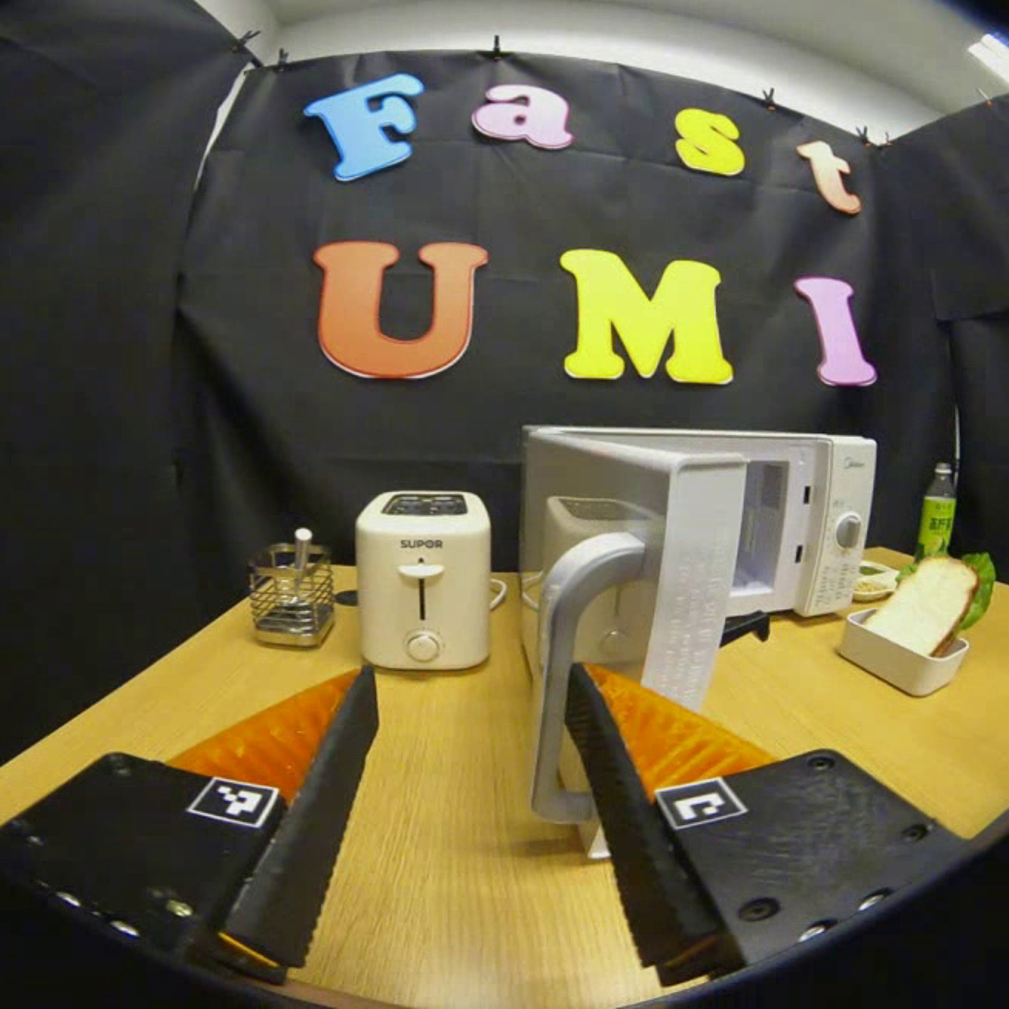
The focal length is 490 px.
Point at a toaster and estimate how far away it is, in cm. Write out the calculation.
Position in the image: (420, 528)
Opposite edges: (358, 580), (489, 580)
Span in the image = 489 - 358 = 131 px
Actual span ≈ 11.0 cm
Distance from the camera = focal length · actual span / span in the image = 490 · 11.0 / 131 = 41.1 cm
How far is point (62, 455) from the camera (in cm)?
50.3
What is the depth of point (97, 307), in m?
0.536
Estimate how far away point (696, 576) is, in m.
0.144
